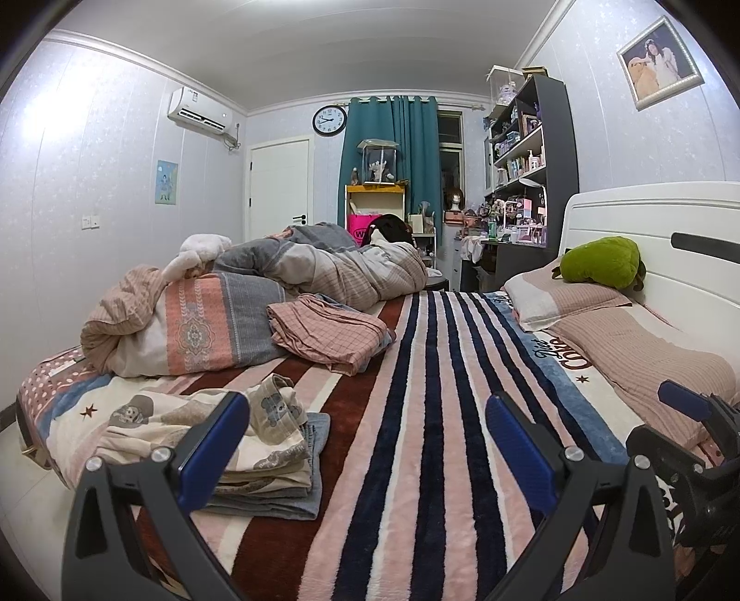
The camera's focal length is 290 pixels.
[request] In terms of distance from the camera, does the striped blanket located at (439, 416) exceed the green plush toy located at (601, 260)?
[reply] No.
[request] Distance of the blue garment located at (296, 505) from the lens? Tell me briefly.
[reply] Depth: 25.0 centimeters.
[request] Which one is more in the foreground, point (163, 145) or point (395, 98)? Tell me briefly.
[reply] That's point (163, 145).
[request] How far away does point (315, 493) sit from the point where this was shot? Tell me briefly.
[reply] Estimated at 27.8 centimeters.
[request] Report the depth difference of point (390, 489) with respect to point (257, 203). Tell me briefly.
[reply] Looks like -297.1 centimeters.
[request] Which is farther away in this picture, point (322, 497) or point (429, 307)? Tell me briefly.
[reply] It's point (429, 307).
